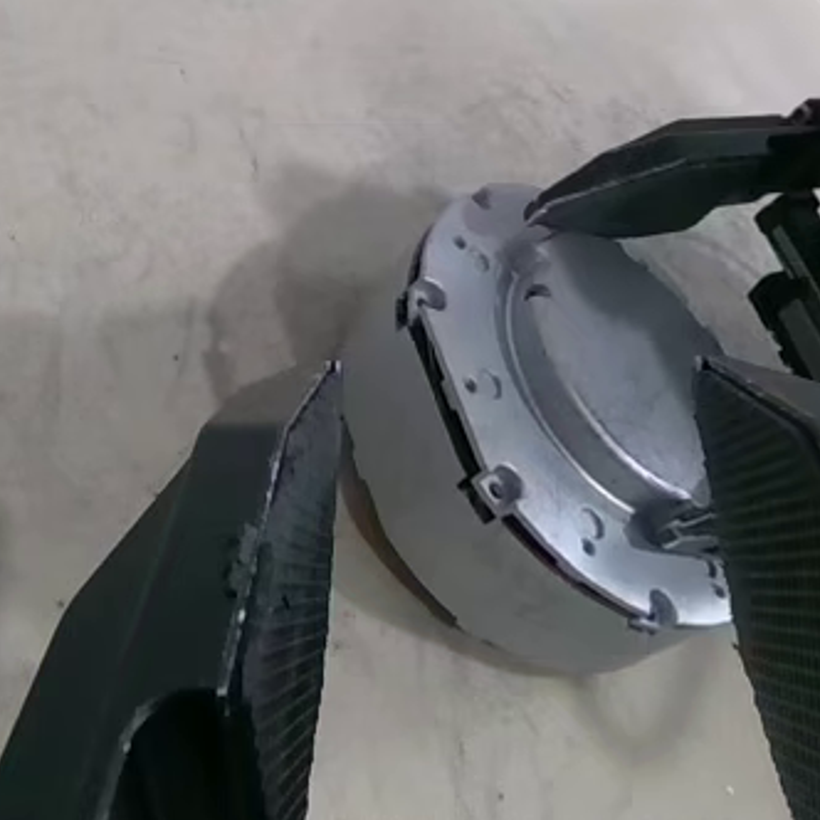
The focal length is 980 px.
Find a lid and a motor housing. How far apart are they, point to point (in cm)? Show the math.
Lid: at (594, 386), depth ≈ 16.4 cm
Motor housing: at (440, 561), depth ≈ 15.8 cm
Difference in the image plane ≈ 3.8 cm
Depth difference = 16.4 - 15.8 = 0.6 cm
Distance = √(difference in the image plane² + depth difference²) = √(3.8² + 0.6²) = 3.8 cm
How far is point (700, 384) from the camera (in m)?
0.111
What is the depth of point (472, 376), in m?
0.158
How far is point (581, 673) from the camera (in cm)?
17.1
